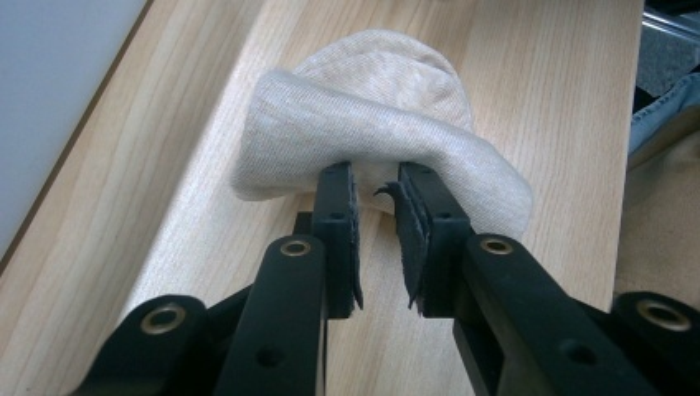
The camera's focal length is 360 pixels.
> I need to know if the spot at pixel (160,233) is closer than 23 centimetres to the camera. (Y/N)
Y.
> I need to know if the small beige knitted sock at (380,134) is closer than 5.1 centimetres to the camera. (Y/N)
N.
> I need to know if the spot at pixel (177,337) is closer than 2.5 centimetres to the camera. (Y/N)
N.
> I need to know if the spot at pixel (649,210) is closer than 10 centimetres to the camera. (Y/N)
N.
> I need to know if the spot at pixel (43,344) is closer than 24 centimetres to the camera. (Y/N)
Y.
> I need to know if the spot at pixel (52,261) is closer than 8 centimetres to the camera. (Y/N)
N.
